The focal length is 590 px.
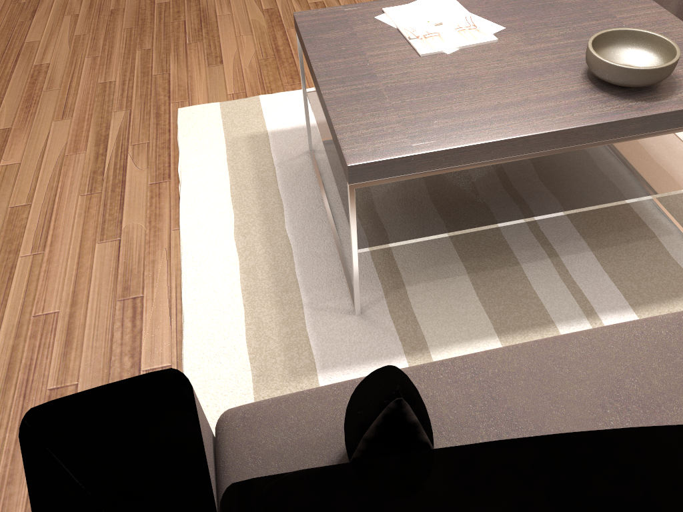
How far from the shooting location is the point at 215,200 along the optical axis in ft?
7.08

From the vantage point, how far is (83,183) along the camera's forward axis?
2279 mm

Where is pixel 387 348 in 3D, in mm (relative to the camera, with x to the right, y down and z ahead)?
(129, 260, 1667)

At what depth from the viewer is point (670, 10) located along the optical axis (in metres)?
2.63

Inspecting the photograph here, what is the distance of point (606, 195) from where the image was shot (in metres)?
1.67

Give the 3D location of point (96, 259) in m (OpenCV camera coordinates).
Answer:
(-0.82, 0.01, 1.98)

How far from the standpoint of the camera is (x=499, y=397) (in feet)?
3.03

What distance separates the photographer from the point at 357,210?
1682 millimetres

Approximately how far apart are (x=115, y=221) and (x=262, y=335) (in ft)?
2.59

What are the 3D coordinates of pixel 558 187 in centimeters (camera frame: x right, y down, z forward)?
(63, -20, 171)

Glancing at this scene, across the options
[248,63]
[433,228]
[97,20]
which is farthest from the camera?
[97,20]

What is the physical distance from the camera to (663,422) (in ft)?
2.86

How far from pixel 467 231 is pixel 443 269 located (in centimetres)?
27

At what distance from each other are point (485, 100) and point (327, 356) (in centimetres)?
81

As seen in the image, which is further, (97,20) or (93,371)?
(97,20)

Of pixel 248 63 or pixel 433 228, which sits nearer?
pixel 433 228

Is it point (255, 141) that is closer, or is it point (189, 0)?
point (255, 141)

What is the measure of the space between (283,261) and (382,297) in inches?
14.0

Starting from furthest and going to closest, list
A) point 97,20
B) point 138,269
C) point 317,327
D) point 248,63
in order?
point 97,20 > point 248,63 > point 138,269 > point 317,327

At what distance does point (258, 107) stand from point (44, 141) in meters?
0.91

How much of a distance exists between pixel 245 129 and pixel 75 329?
1.09 metres

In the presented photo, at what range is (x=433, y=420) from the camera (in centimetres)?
90

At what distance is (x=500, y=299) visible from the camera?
69.6 inches
